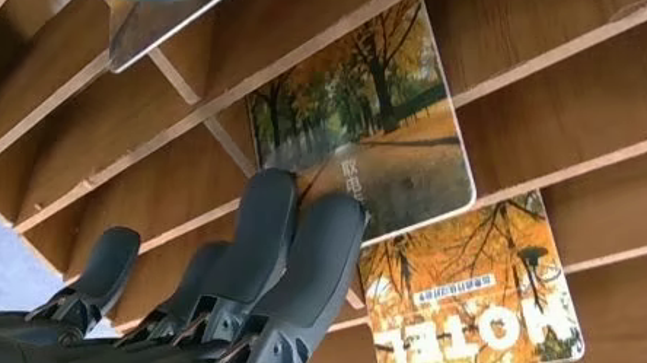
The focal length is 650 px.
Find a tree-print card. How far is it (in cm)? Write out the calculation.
Position in the image: (469, 306)
Endpoints: (372, 327), (563, 273)
Size in pixels = sqrt((563 - 372)^2 + (327 - 273)^2) = 198 px
Physical size ≈ 4.8 cm
Distance from the camera = focal length * physical size / size in pixels = 650 * 4.8 / 198 = 15.8 cm
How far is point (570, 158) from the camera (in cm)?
12.8
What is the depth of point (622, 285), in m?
0.155
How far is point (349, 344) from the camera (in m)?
0.207
